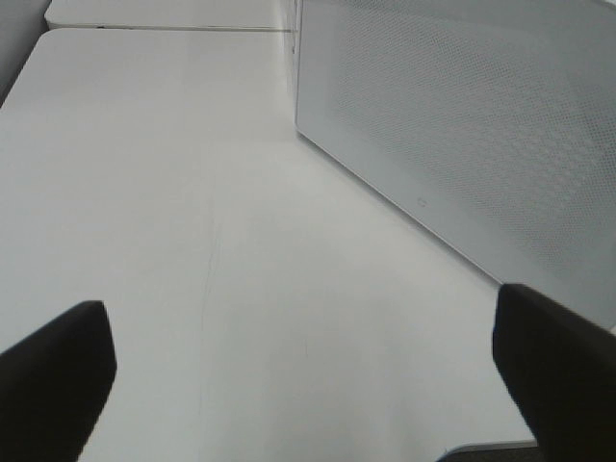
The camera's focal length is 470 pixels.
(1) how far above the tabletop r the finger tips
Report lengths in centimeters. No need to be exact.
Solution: 25 centimetres
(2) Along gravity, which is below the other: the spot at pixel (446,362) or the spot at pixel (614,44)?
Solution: The spot at pixel (446,362)
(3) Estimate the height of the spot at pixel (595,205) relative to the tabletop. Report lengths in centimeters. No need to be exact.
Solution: 14 centimetres
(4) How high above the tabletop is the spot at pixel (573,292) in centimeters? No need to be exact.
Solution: 6 centimetres
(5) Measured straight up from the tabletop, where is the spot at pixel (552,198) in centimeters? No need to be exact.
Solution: 12 centimetres
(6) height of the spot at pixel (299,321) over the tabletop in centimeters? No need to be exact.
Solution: 0 centimetres
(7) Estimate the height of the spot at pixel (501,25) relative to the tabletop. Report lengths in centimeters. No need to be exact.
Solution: 22 centimetres
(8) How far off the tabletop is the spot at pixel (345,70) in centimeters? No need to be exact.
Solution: 12 centimetres
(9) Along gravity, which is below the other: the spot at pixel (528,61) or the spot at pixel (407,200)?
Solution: The spot at pixel (407,200)
